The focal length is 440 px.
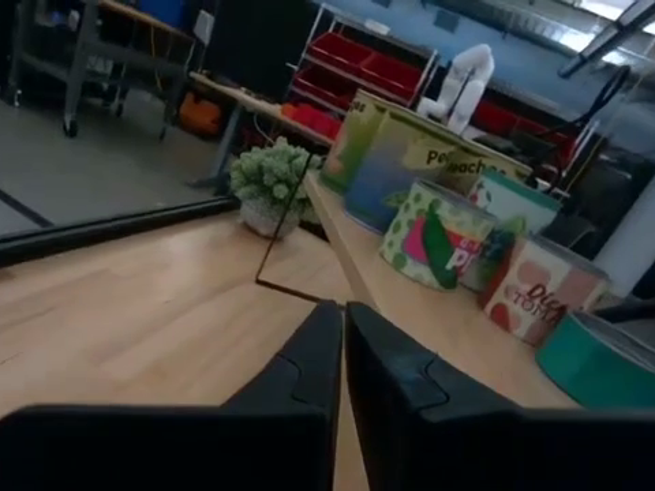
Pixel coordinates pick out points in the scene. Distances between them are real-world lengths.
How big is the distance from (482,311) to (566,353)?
0.225 feet

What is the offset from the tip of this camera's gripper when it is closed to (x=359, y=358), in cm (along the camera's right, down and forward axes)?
(0.1, 0.2, -2.1)

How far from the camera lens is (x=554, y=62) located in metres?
4.369

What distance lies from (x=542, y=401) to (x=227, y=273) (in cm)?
38.4

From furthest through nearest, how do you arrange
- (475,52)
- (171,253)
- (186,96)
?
(186,96)
(475,52)
(171,253)

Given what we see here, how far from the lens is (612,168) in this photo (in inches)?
187.51

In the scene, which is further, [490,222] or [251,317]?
[251,317]

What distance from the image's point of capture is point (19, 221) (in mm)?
2096

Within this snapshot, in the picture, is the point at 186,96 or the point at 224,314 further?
the point at 186,96

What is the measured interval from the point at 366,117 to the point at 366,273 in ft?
0.618

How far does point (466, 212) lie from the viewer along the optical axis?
0.288m

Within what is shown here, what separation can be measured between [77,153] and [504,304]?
142.26 inches

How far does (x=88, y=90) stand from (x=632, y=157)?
562.9 cm

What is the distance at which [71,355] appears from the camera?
12.16 inches

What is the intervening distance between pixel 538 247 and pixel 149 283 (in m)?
0.349

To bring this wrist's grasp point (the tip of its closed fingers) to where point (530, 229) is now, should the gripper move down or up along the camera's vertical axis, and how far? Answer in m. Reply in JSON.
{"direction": "up", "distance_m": 0.031}

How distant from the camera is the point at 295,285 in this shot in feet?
1.879

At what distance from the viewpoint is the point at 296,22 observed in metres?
4.509

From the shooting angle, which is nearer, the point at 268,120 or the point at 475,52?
the point at 475,52

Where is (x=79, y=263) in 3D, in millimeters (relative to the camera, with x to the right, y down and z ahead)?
(-238, 18, 412)

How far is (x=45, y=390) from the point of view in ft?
0.896

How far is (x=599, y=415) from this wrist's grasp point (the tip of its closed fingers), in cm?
7.5

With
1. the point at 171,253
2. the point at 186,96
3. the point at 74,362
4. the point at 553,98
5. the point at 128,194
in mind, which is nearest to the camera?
the point at 74,362

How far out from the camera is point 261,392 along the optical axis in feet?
0.204

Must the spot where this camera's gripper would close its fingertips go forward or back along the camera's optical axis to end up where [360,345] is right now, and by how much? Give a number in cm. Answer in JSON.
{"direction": "back", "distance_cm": 2.3}

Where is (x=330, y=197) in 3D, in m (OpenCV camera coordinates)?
(0.003, -0.046, 0.418)

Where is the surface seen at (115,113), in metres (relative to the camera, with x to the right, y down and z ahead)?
(-2.322, -1.439, 4.723)
